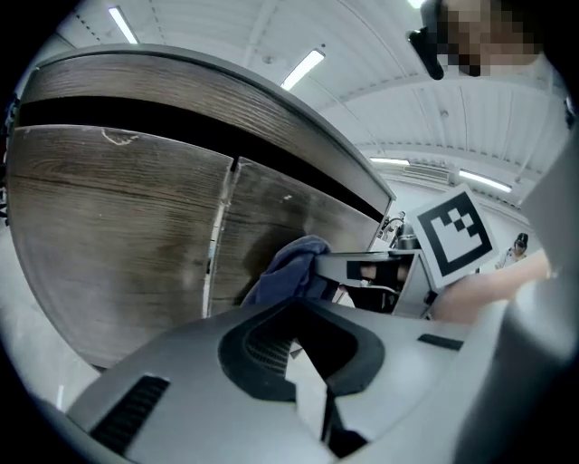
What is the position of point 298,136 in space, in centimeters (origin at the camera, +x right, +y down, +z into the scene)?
(0.6, -11.2, 14.6)

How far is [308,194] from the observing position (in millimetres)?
192

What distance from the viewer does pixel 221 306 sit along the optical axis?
19.2cm

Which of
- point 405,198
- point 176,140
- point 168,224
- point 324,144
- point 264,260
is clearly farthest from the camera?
point 405,198

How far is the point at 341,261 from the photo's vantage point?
0.14 m

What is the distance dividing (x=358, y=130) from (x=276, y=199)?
400.7cm

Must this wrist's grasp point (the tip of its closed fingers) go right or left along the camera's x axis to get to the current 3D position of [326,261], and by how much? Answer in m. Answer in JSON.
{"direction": "right", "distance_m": 0.031}

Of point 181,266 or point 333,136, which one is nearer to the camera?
point 181,266

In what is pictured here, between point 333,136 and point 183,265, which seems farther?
point 333,136

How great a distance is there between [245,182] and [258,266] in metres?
0.12

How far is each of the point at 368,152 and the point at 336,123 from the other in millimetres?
1265

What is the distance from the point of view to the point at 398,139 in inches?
93.05

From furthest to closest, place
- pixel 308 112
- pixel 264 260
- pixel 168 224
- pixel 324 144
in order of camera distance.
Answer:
1. pixel 264 260
2. pixel 324 144
3. pixel 308 112
4. pixel 168 224

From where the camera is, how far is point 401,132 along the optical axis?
2.12 metres

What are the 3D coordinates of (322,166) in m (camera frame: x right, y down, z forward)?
(0.042, -0.089, 0.180)

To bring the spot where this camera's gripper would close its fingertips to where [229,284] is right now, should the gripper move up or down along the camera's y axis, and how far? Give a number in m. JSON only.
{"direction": "down", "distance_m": 0.027}

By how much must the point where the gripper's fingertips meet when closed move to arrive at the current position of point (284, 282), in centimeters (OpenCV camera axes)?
(-1.8, 0.9, 4.5)

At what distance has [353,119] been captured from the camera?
248.6 centimetres

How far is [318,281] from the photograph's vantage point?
173 mm

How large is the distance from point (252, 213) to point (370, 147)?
14.370 feet

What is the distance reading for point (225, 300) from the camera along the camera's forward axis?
19.2 centimetres

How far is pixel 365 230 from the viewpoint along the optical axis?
316 mm

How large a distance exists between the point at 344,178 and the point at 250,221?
162 mm

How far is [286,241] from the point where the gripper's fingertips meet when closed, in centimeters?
10.4

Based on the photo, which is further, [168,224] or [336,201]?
[336,201]

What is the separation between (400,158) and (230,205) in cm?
436.2

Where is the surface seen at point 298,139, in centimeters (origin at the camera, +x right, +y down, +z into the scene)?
(0.6, -10.9, 14.7)
